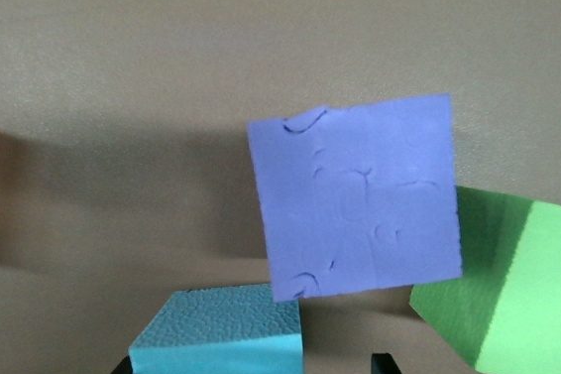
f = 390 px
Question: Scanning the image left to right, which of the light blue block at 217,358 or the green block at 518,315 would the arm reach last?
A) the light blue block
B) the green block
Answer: B

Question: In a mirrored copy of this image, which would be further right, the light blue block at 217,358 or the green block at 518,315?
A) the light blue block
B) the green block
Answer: A

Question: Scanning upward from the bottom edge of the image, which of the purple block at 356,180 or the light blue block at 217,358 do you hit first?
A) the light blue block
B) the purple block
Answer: A

